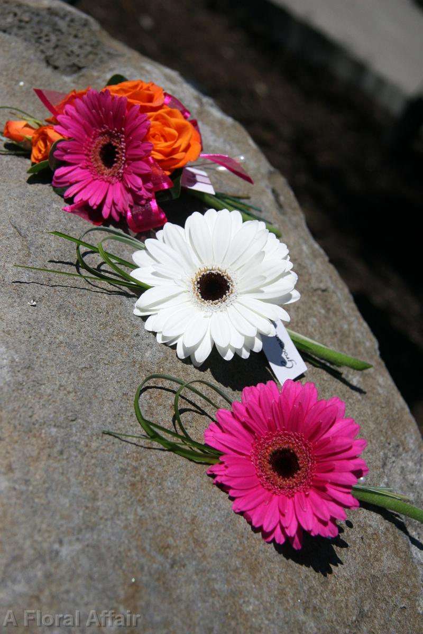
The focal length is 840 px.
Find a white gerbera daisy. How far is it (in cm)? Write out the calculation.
Location: (214, 285)
Edges: (138, 299), (294, 273)
Size in the image = √((294 − 138)² + (299 − 273)²) = 158 px
Real size ≈ 9.2 cm
Distance from the camera = focal length × real size ÷ size in the image = 840 × 9.2 ÷ 158 = 48.9 cm
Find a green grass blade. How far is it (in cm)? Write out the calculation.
Location: (78, 276)
Edges: (13, 264), (135, 286)
Size in the image = √((135 − 13)² + (286 − 264)²) = 124 px
Real size ≈ 7.5 cm
Distance from the camera = focal length × real size ÷ size in the image = 840 × 7.5 ÷ 124 = 50.8 cm
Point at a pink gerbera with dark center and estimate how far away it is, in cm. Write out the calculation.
Location: (288, 460)
Edges: (245, 388), (333, 536)
Size in the image = √((333 − 245)² + (536 − 388)²) = 172 px
Real size ≈ 9.4 cm
Distance from the camera = focal length × real size ÷ size in the image = 840 × 9.4 ÷ 172 = 45.9 cm
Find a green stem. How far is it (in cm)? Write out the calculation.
Location: (231, 208)
Edges: (187, 189), (280, 233)
Size in the image = √((280 − 187)² + (233 − 189)²) = 103 px
Real size ≈ 7.0 cm
Distance from the camera = focal length × real size ÷ size in the image = 840 × 7.0 ÷ 103 = 57.1 cm
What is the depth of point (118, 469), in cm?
44.7
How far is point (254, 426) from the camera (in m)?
0.468
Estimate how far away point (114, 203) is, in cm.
52.8
